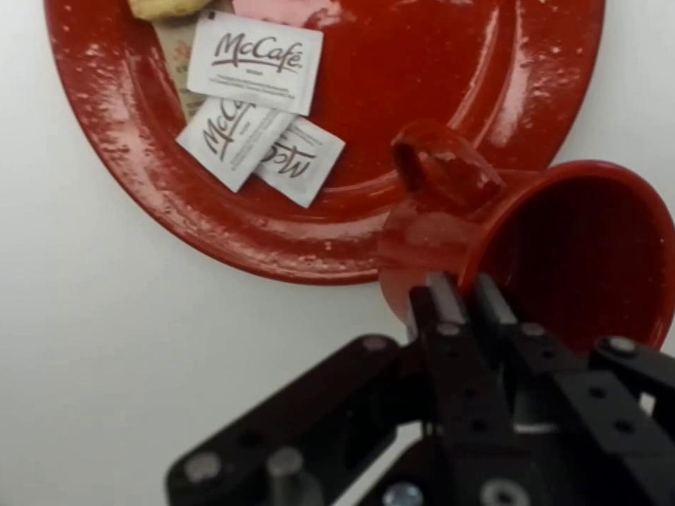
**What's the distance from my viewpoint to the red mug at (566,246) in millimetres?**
215

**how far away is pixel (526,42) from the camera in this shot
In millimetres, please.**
240

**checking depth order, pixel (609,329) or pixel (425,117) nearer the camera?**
pixel (609,329)

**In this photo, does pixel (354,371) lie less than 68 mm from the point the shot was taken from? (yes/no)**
no

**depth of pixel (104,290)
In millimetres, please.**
326

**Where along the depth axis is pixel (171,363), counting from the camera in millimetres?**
337

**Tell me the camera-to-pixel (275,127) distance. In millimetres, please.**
270

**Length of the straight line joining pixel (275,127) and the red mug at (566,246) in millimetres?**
154

